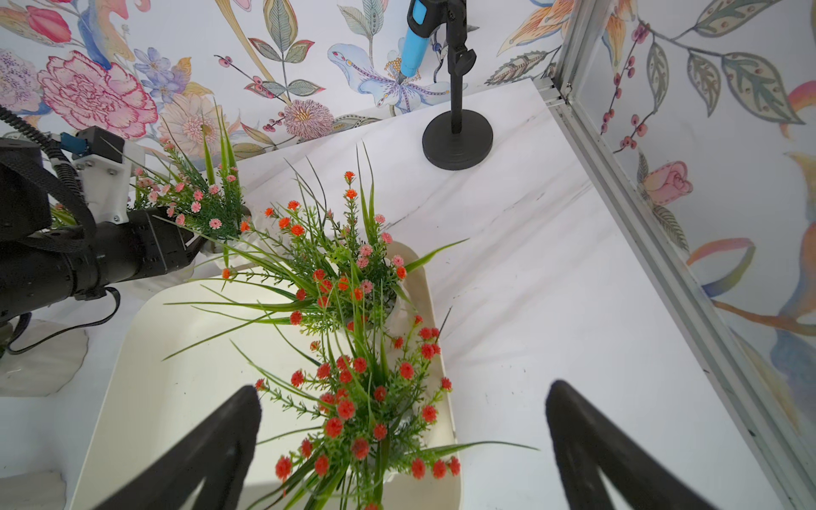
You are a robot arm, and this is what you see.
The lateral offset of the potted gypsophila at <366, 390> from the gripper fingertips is twenty-four millimetres to the left.
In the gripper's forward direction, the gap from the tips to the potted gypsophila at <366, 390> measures seventy-five millimetres.
